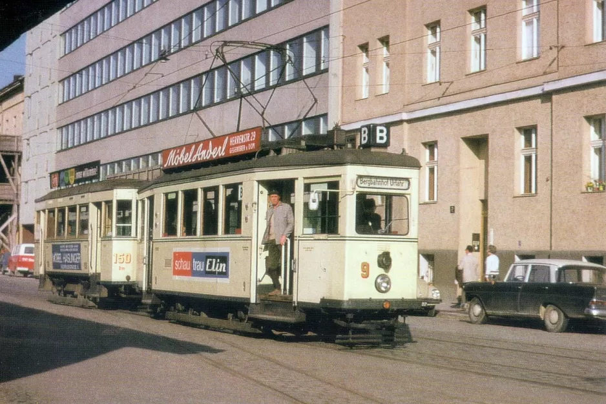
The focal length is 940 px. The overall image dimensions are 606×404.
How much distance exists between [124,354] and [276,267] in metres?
2.94

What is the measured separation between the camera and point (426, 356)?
12.4 metres

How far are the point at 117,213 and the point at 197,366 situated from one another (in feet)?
39.3

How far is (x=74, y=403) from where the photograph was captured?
829 cm

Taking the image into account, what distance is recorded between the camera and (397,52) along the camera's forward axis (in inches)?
1136

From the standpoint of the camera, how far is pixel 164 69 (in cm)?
4431

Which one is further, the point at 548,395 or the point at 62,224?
the point at 62,224

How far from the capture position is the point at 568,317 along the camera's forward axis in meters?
17.4

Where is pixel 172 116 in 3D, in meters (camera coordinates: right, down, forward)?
(-5.99, -3.92, 43.34)

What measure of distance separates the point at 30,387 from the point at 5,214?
6095cm

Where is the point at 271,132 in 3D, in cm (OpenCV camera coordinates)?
(-120, -267, 3603)

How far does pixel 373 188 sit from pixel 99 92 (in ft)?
135

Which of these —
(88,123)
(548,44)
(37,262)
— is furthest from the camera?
(88,123)

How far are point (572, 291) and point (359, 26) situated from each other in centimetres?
1528

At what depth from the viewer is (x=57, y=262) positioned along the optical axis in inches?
1016

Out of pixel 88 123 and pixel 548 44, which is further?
pixel 88 123

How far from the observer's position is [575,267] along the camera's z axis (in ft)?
59.2

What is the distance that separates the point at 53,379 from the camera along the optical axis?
987 centimetres

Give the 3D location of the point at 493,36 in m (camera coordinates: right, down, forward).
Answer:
(5.11, -4.43, 25.22)

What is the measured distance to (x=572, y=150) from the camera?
22.6 meters

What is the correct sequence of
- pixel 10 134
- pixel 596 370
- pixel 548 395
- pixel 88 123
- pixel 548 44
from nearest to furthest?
pixel 548 395 < pixel 596 370 < pixel 548 44 < pixel 88 123 < pixel 10 134

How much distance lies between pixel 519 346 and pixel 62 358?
269 inches

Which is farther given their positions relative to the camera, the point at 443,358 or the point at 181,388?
the point at 443,358
